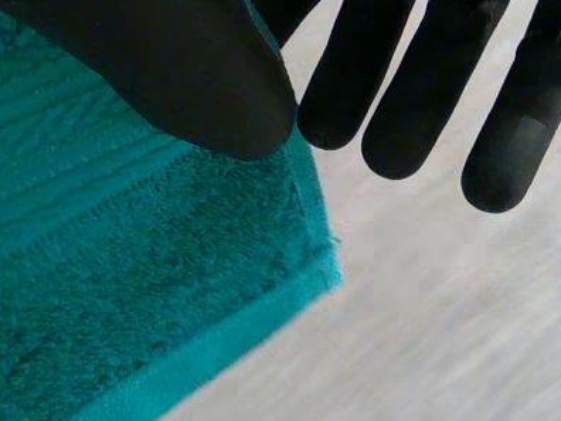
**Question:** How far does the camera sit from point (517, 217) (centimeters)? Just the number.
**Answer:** 60.9

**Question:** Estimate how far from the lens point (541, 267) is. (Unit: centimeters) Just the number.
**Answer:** 61.7

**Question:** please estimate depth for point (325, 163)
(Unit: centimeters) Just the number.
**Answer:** 56.5

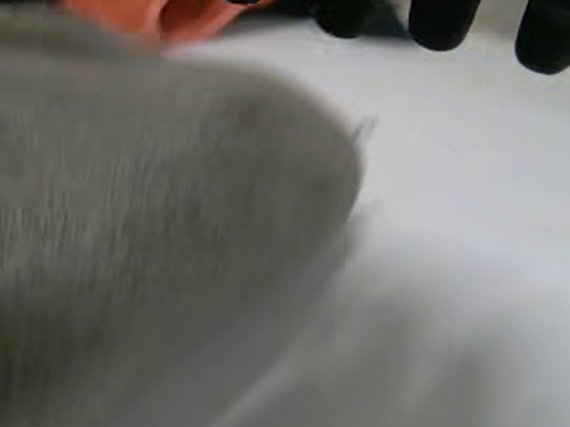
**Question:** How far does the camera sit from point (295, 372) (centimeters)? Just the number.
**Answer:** 20.1

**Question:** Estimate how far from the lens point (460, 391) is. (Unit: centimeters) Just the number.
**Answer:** 20.8

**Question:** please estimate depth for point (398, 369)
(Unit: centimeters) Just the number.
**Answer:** 21.2

